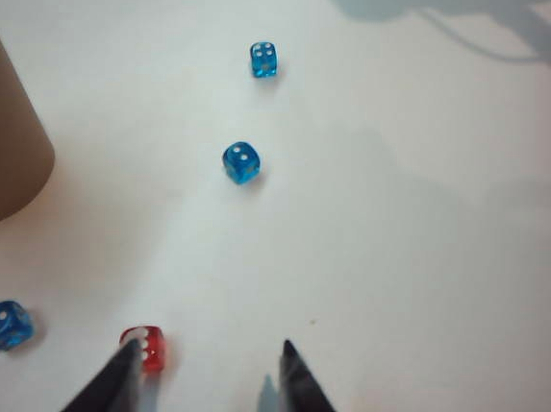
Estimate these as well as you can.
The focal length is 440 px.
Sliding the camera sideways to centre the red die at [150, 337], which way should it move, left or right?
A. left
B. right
A.
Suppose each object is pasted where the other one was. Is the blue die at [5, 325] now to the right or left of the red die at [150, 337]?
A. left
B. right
B.
